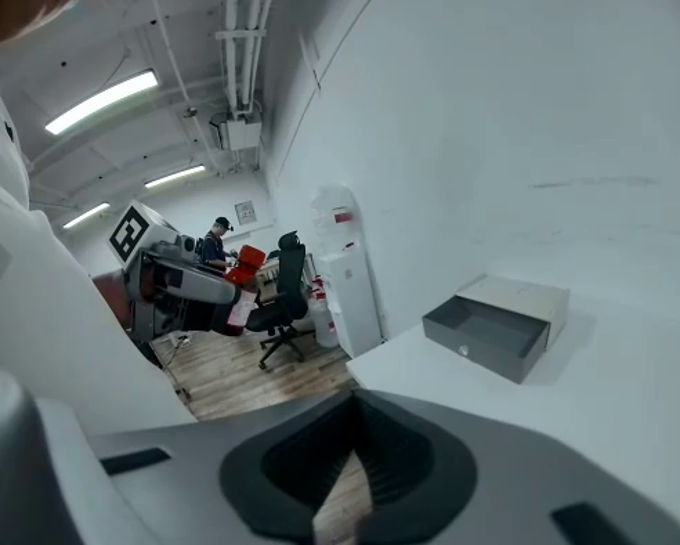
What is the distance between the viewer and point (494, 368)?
0.243 metres

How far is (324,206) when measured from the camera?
1.171 m

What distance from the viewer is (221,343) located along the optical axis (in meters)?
2.158

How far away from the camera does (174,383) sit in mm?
1511

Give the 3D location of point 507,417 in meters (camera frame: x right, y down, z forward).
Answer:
(0.205, 0.175, 0.176)

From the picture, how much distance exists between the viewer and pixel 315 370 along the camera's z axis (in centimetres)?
139.6

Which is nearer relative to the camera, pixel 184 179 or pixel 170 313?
pixel 170 313

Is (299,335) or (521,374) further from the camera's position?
(299,335)

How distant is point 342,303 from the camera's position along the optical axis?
1281mm

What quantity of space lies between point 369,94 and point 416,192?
1.655ft

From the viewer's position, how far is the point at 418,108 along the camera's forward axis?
594 mm

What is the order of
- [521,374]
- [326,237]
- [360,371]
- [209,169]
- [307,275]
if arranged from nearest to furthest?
[521,374]
[360,371]
[326,237]
[307,275]
[209,169]

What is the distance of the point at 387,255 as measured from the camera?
1062mm

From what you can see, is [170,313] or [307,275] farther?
[307,275]

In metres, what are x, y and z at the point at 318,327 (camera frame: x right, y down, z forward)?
(-0.175, 0.437, 1.638)

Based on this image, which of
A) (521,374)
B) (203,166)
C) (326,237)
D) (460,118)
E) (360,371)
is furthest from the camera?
(203,166)

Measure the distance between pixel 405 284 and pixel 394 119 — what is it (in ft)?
2.377

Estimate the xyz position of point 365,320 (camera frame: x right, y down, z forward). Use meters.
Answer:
(0.170, 0.318, 1.362)

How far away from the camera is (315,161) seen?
150.4 cm

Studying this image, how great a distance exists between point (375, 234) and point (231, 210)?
3731 millimetres

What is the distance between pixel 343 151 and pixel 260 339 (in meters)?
1.852

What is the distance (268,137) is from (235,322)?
10.775ft

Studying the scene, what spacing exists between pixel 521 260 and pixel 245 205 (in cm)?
438.8
